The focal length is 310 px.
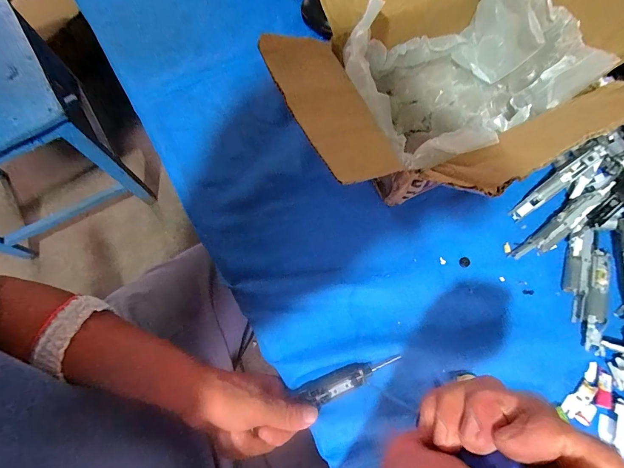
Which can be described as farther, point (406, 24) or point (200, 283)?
point (200, 283)

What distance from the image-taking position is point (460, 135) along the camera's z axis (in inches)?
10.28

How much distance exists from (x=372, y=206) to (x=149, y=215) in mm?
895

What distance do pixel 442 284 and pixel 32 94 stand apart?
88.5cm

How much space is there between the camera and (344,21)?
29.7cm

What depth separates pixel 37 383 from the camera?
0.270 meters

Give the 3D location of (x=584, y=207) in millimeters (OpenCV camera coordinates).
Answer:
(284, -28, 328)

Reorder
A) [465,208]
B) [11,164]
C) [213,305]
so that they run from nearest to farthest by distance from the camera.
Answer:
[465,208] < [213,305] < [11,164]

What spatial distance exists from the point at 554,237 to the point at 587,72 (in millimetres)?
157

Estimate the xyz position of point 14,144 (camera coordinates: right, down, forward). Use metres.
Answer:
(-0.615, -0.184, 0.648)

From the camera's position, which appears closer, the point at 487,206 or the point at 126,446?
the point at 126,446

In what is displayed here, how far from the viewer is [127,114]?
50.03 inches

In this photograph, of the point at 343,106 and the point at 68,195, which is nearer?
the point at 343,106

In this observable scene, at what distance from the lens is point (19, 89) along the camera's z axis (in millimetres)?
677

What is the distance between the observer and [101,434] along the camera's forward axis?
28.7 cm

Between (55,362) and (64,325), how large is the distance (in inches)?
1.29

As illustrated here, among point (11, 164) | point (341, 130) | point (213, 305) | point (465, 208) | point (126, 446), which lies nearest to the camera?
point (341, 130)

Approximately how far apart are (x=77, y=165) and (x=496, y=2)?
1219mm

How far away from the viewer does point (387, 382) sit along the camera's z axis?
309 millimetres

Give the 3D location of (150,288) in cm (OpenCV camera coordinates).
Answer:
(-22.7, 7.7, 44.2)

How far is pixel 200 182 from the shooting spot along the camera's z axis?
0.370 m

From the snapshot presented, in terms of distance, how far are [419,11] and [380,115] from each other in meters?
0.122

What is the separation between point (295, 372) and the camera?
30.9 centimetres
